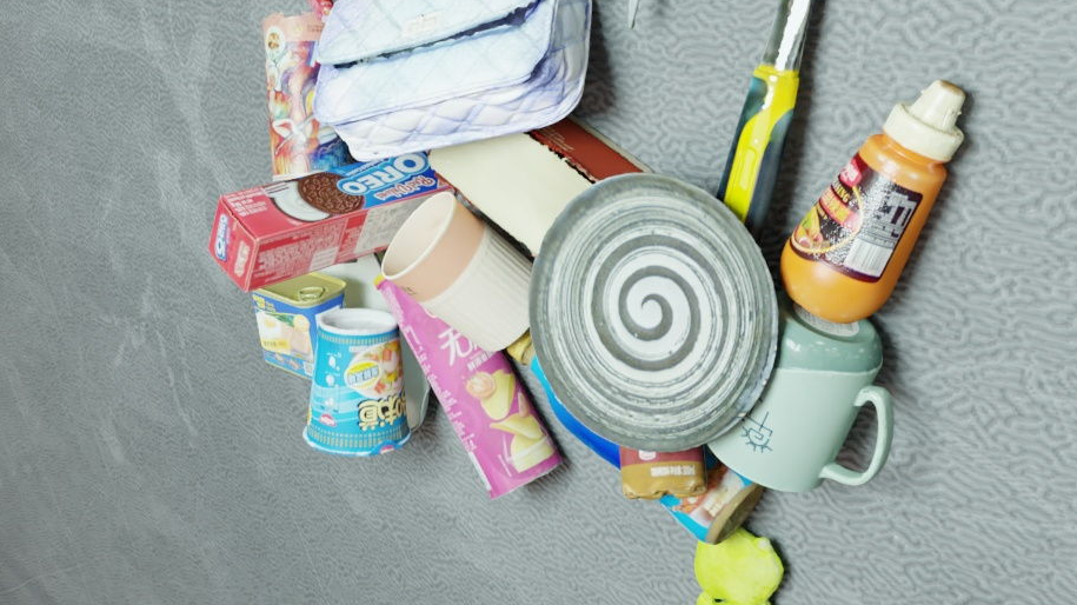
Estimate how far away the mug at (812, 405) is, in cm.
67.3
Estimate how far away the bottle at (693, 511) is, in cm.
80.8
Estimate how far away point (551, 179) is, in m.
0.76
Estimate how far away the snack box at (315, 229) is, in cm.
86.2
